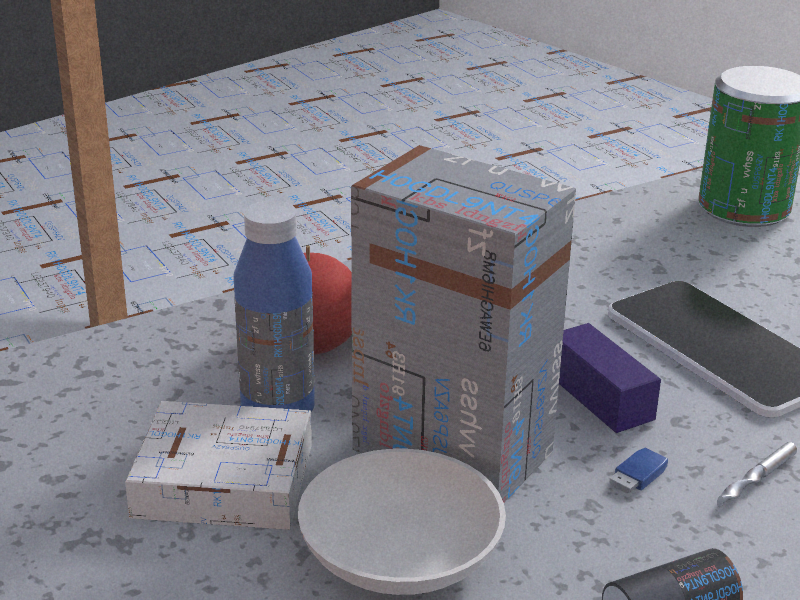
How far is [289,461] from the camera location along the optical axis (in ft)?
2.348

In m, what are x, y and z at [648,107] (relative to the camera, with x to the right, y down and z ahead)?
(0.703, -0.544, 3.682)

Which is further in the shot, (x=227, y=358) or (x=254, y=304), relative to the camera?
(x=227, y=358)

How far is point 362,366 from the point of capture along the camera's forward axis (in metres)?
0.735

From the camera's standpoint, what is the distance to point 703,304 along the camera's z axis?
90.8 centimetres

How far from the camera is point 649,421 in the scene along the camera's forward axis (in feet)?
2.615

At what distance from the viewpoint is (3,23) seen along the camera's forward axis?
3.351m

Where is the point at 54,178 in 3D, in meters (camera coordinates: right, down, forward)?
(-0.853, -0.300, 3.215)

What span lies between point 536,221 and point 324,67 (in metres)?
3.354

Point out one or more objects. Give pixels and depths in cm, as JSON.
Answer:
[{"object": "phone", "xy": [716, 345], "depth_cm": 86.2}, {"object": "box", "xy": [459, 311], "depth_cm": 67.7}]

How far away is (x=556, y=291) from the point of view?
27.65 inches

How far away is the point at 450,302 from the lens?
0.678 m

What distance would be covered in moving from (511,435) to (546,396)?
0.040m

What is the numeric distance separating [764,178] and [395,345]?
0.425m

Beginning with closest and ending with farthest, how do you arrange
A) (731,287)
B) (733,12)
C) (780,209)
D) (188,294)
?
(731,287) < (780,209) < (188,294) < (733,12)

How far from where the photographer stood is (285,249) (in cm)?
74.3

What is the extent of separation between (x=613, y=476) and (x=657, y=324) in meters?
0.174

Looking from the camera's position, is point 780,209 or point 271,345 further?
point 780,209
